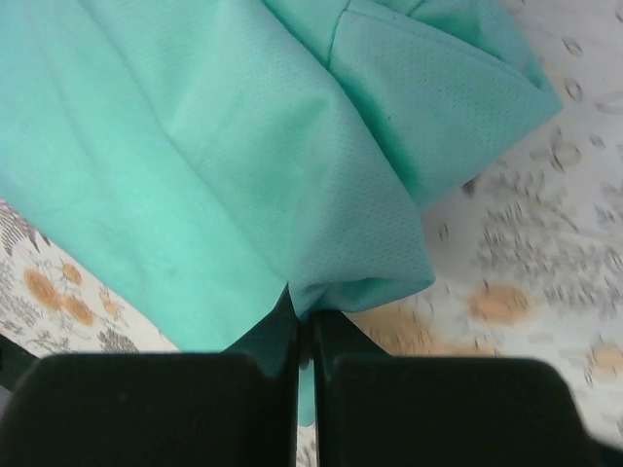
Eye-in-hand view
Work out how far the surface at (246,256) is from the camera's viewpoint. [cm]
19.6 centimetres.

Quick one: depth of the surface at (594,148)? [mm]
120 millimetres.

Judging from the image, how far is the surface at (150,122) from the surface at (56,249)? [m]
0.155 metres.

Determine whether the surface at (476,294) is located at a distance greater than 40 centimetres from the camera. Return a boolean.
False

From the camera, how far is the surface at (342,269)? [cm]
11.1 centimetres.

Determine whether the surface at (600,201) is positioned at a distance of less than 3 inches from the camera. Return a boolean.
False

